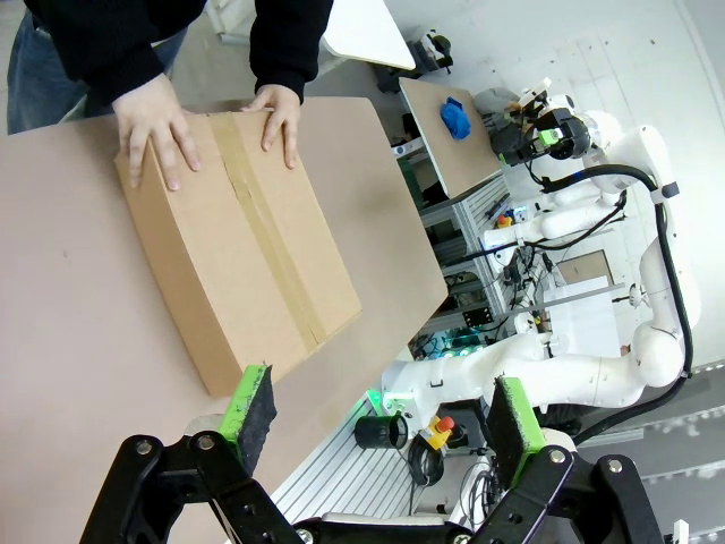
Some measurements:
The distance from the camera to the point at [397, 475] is 3.3 feet.
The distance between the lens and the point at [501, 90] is 8.0 feet.
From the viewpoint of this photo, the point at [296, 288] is 1.8 feet away.
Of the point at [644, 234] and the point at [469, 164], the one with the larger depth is the point at [644, 234].
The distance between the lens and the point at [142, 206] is 1.5 feet.
